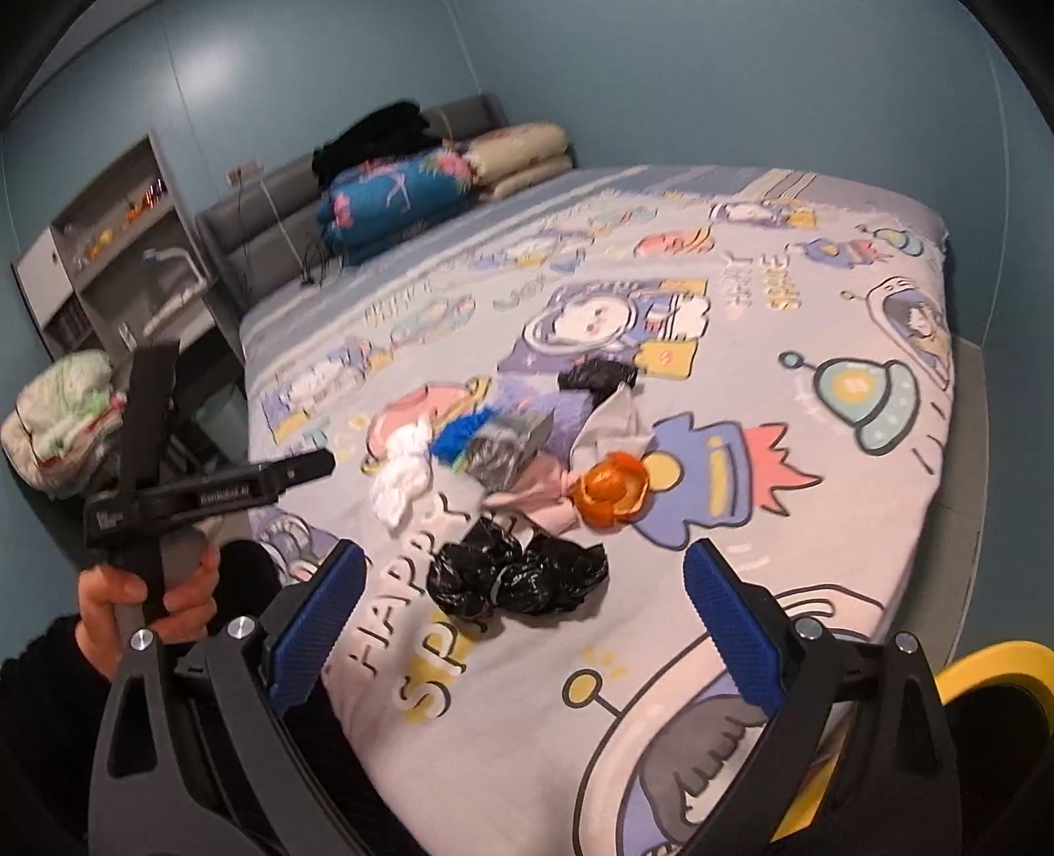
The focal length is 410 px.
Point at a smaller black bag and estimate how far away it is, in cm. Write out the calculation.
Location: (597, 376)
Edge pixels: (588, 359), (609, 397)
Size in the image = sqrt((609 - 588)^2 + (397 - 359)^2) = 43 px
True size ≈ 4.1 cm
Depth = focal length * true size / size in the image = 410 * 4.1 / 43 = 39.1 cm
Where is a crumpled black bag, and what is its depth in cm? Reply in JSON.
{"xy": [514, 577], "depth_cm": 25.4}
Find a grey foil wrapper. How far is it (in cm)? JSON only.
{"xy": [498, 455], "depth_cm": 30.1}
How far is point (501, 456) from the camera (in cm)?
29.9
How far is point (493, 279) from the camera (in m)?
0.785
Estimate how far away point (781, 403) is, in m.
0.327
